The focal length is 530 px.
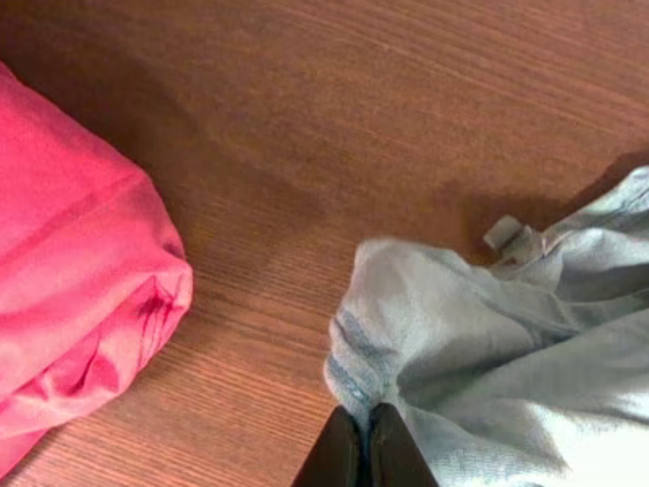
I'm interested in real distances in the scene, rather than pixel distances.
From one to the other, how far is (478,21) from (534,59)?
37mm

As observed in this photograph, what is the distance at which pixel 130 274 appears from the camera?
0.196m

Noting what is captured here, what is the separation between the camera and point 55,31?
0.293 metres

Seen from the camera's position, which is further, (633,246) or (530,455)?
(633,246)

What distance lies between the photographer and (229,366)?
0.825 feet

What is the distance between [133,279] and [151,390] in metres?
0.080

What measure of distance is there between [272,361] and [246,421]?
0.029m

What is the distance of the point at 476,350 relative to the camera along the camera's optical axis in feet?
0.658

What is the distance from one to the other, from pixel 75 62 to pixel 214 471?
0.220m

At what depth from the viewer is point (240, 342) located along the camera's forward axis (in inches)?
9.97

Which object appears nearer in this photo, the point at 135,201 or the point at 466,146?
the point at 135,201

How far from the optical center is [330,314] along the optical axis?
25.4 centimetres

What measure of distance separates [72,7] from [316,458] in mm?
304

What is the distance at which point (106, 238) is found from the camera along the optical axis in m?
0.207

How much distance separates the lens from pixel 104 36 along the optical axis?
0.954 ft

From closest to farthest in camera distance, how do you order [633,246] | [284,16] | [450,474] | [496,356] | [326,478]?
[326,478]
[450,474]
[496,356]
[633,246]
[284,16]

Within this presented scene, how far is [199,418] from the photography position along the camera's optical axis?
9.74 inches

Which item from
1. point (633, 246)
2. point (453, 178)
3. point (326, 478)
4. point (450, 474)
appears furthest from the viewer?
point (453, 178)

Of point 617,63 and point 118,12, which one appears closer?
point 617,63

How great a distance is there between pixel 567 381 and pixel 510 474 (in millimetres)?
45

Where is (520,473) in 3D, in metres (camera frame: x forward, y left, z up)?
(0.187, -0.072, -0.085)

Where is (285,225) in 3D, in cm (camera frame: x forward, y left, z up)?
(26.4, 1.9, 0.9)

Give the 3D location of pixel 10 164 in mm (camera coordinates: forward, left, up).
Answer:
(225, 128, 32)
